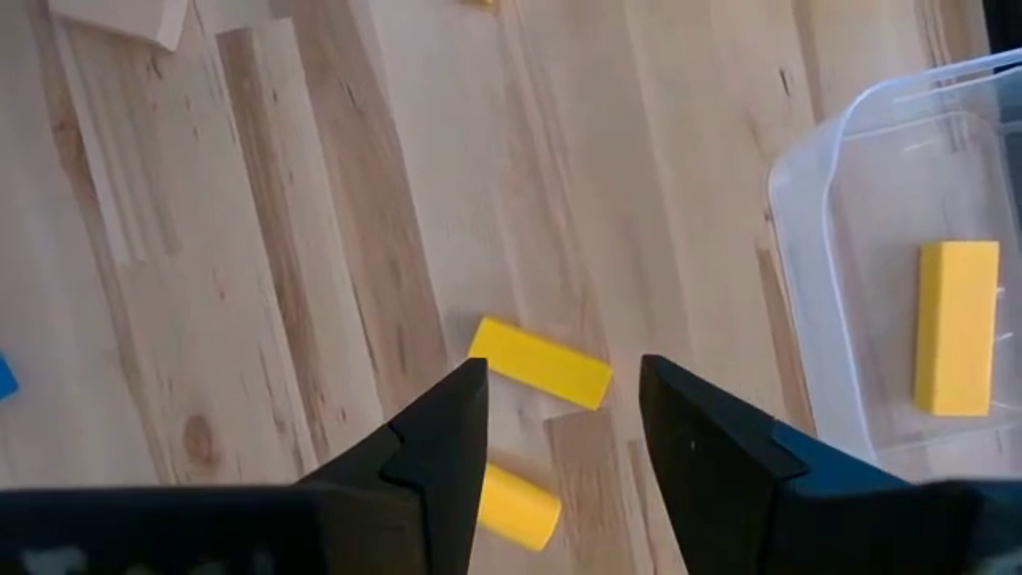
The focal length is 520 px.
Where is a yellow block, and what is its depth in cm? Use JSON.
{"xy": [958, 326], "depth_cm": 26.3}
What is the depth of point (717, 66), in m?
0.28
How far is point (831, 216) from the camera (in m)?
0.28
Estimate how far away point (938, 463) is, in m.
0.29
